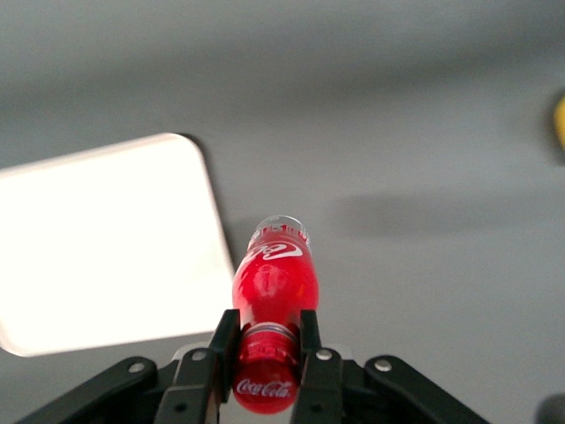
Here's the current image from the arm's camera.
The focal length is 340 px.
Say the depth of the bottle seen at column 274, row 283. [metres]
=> 0.160 metres
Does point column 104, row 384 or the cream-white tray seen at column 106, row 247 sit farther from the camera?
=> the cream-white tray seen at column 106, row 247
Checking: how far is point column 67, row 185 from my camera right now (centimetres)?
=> 42.8 centimetres
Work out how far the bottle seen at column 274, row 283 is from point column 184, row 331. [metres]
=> 0.361 metres
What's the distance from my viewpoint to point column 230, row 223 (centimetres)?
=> 42.5 centimetres
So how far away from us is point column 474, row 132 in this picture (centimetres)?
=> 37.6 centimetres
